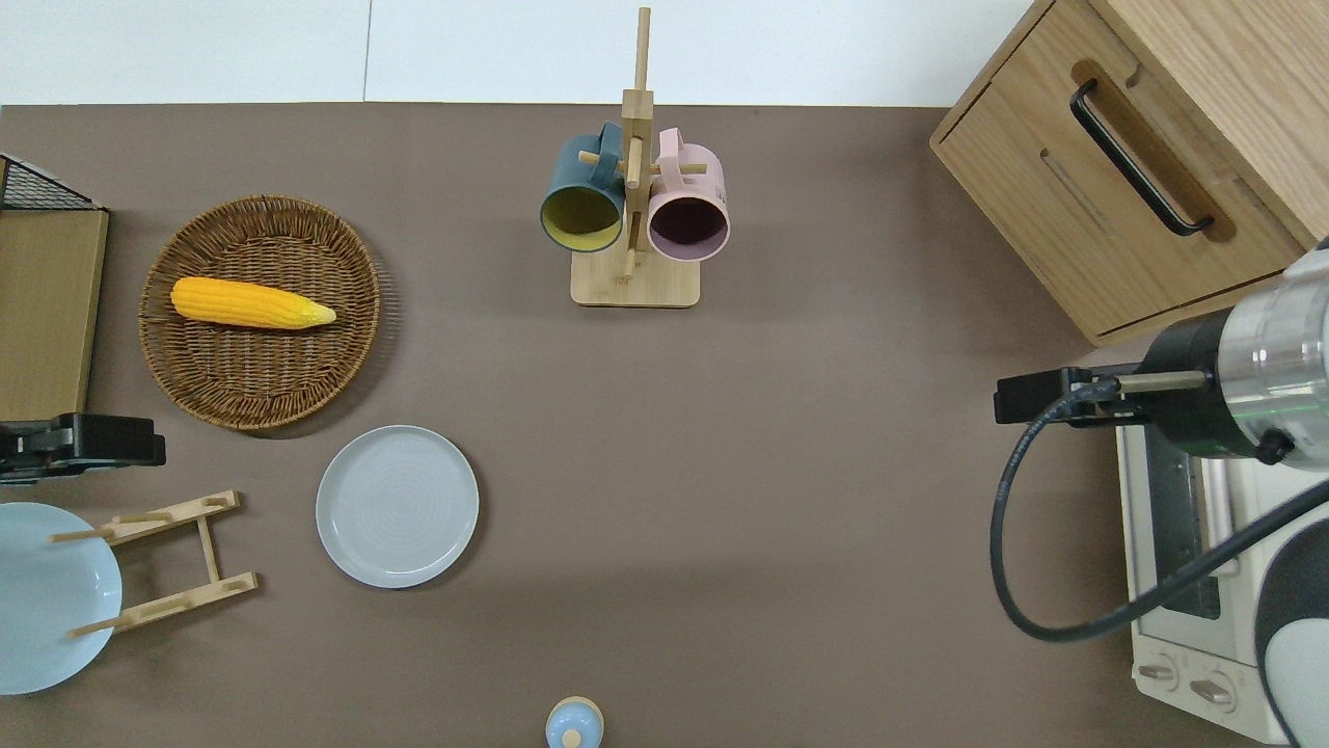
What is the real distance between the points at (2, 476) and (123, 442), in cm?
5.9
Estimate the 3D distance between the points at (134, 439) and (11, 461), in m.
0.060
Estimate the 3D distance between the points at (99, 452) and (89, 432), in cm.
1.2
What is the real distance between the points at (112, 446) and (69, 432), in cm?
2.6
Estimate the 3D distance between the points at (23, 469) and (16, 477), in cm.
0.6
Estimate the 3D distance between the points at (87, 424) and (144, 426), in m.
0.039
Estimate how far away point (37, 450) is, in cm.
41.0
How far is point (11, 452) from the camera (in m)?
0.397
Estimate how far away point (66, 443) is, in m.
0.402
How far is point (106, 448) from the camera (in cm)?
42.3
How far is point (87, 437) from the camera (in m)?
0.412
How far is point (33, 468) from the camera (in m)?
0.425
